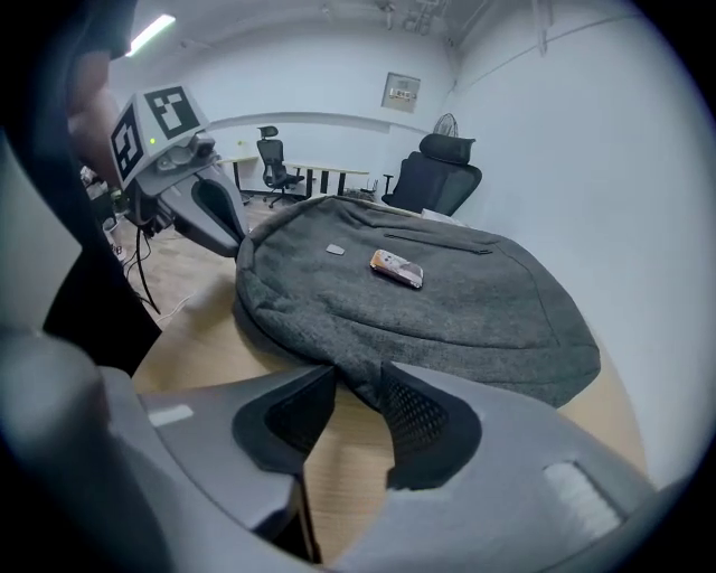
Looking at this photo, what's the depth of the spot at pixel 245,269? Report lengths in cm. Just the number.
14.2
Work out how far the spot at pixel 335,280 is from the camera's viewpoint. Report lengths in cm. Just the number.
18.4
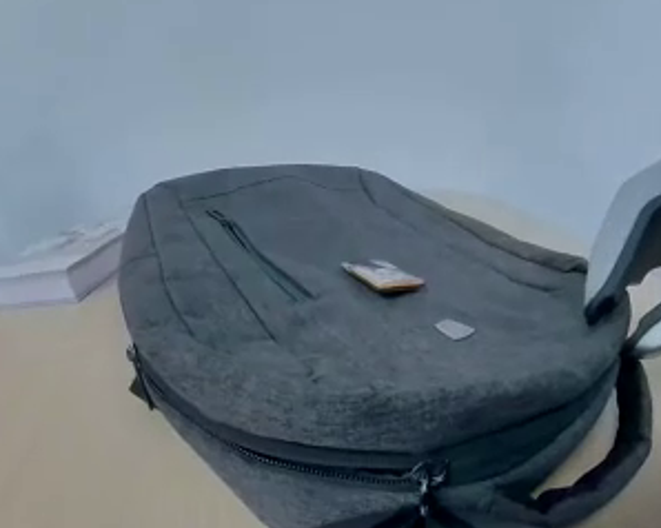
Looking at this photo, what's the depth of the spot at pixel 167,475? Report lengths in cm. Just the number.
13.7
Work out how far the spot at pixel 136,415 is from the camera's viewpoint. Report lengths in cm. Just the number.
17.5
